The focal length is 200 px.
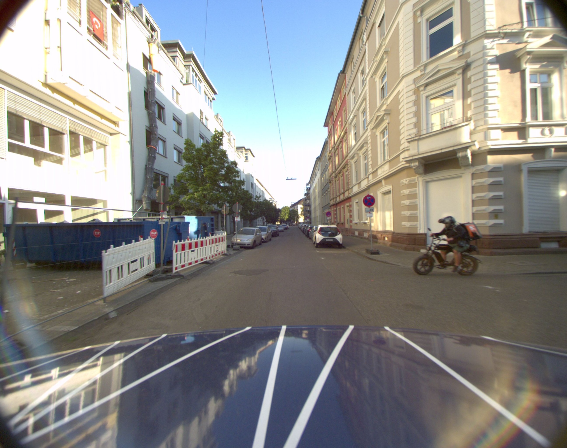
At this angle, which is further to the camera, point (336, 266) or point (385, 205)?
point (385, 205)

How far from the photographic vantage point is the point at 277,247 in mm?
14524

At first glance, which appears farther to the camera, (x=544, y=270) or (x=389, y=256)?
(x=389, y=256)

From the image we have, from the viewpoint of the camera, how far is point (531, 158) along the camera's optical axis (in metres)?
7.62

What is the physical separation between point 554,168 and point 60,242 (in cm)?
1852

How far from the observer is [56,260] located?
7287 millimetres

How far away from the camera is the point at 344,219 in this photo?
2345cm

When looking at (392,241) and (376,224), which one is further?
(376,224)

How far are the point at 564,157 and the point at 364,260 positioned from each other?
8.25 meters

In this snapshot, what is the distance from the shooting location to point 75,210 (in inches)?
428

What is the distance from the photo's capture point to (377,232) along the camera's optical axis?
13406mm

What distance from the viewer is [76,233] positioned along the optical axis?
6.98 metres

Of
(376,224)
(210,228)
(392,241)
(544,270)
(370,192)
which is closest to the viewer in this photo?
(544,270)

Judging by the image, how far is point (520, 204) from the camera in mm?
7650

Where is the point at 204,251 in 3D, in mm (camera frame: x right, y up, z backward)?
(-3259, -1027, -8062)

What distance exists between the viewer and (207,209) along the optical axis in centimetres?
1374

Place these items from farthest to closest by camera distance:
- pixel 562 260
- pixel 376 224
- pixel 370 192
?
pixel 370 192 > pixel 376 224 > pixel 562 260

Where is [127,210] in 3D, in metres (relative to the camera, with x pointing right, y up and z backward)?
(-10.39, 1.02, -13.16)

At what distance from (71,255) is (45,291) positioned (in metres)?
2.17

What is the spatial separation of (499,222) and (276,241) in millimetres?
15344

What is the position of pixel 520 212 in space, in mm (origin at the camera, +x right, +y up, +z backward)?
(9100, 544, -7667)

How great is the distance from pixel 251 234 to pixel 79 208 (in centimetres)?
1113

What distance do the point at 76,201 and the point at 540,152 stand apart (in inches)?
940
